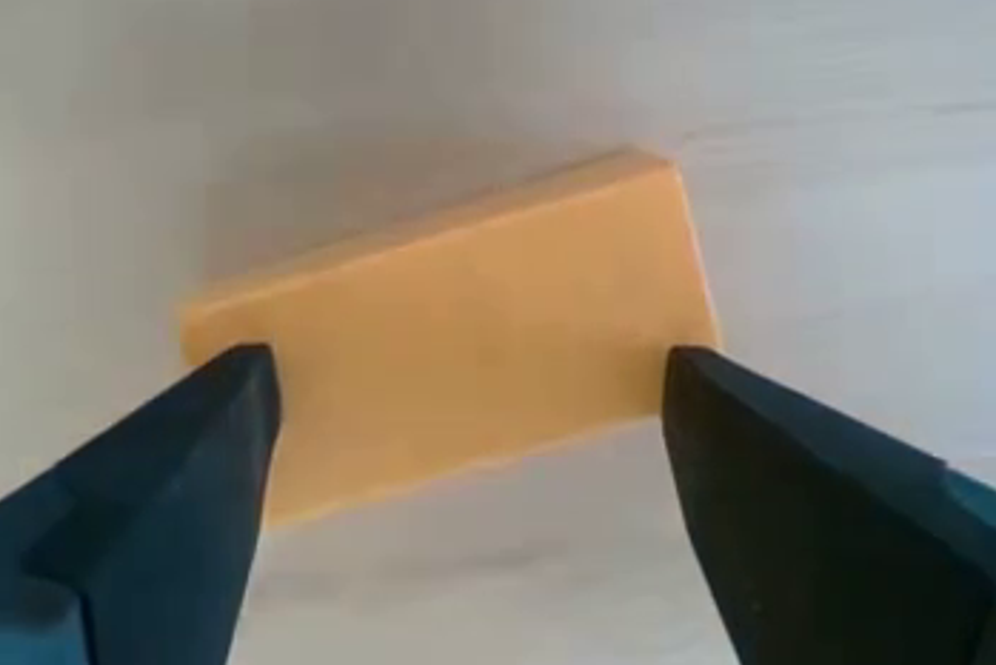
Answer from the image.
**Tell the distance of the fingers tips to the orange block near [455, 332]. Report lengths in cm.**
1.1 cm

